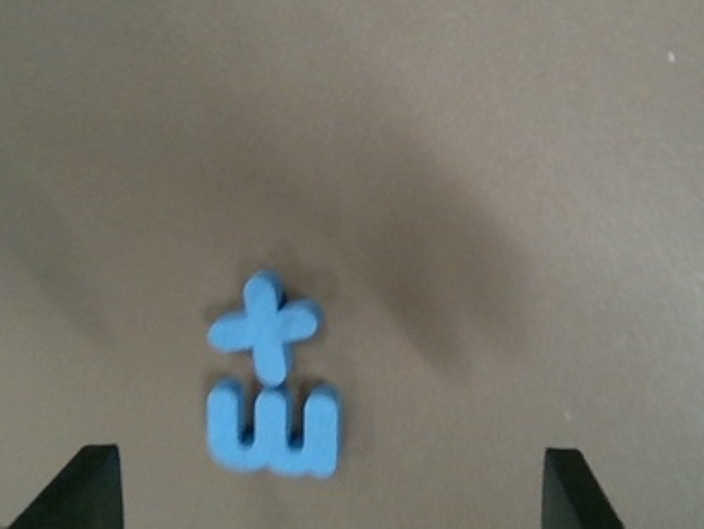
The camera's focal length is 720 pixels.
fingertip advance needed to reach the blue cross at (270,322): 2.7 centimetres.
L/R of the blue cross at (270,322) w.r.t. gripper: Left.
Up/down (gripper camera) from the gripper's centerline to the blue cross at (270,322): Up.
